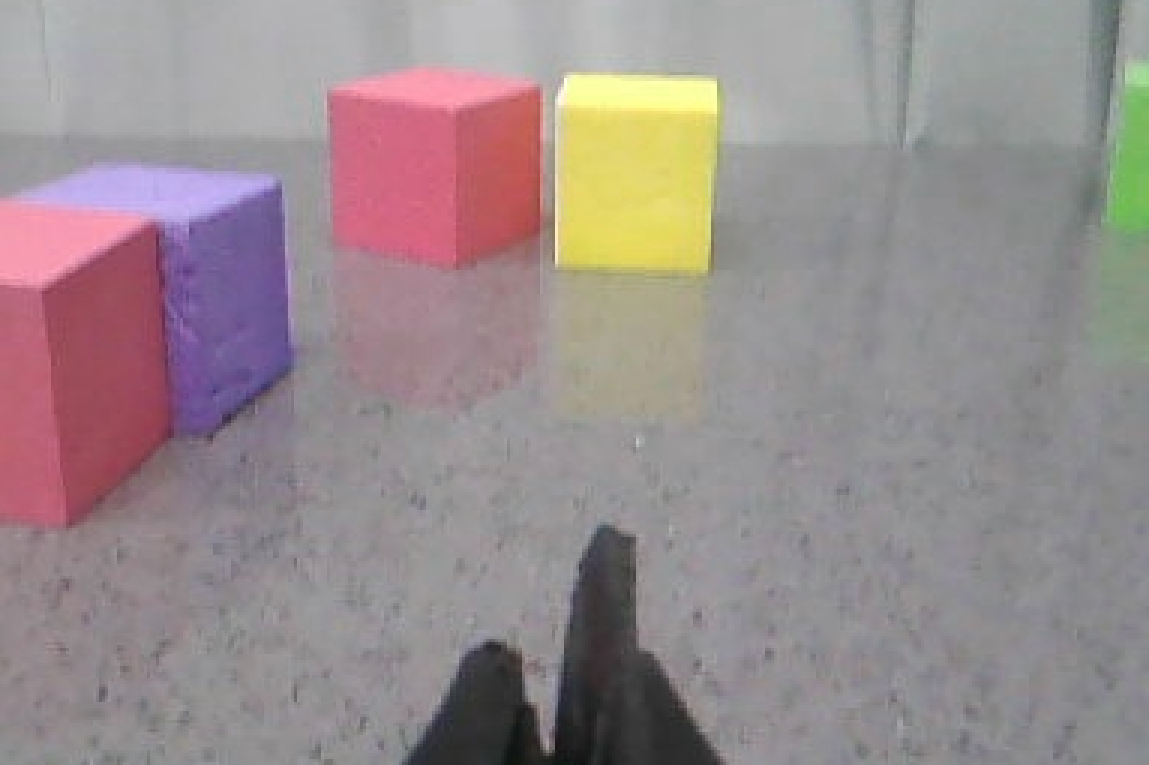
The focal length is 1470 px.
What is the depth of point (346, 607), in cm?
32.5
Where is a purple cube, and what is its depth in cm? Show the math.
Position in the image: (223, 217)
Endpoints: (135, 166), (274, 380)
Apparent span = √((274 - 135)² + (380 - 166)²) = 255 px
True span ≈ 7.5 cm
Depth = focal length · true span / apparent span = 1470 · 7.5 / 255 = 43.2 cm
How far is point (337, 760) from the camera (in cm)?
27.5
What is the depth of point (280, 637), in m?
0.314
